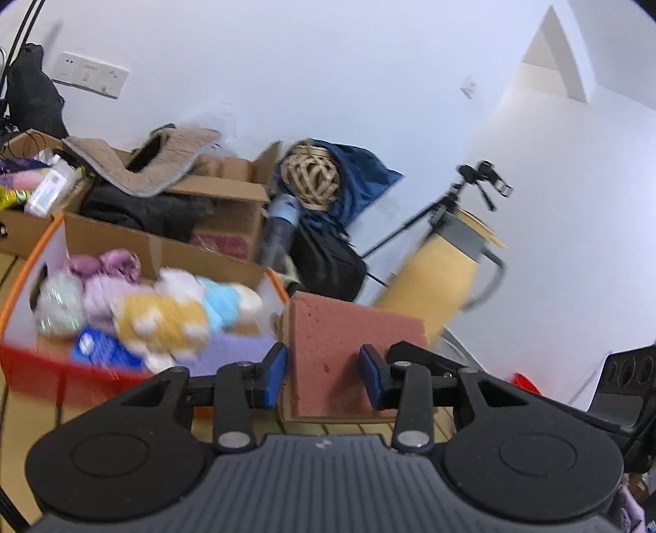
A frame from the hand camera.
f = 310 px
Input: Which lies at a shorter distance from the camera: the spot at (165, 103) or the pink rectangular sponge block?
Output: It looks like the pink rectangular sponge block is nearer.
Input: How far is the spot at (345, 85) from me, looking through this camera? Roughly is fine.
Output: Depth: 88 cm.
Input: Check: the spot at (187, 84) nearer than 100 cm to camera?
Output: yes
